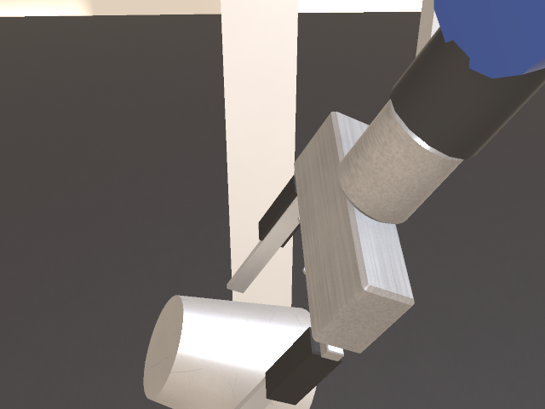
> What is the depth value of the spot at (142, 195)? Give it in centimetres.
Looks like 242.0 cm.
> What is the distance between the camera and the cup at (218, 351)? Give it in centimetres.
That's 36.9 cm.
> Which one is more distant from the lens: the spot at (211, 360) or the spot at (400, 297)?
Farther: the spot at (211, 360)
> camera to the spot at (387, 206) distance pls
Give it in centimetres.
Around 28.9 cm.
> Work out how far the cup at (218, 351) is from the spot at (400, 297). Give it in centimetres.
Approximately 13.3 cm.
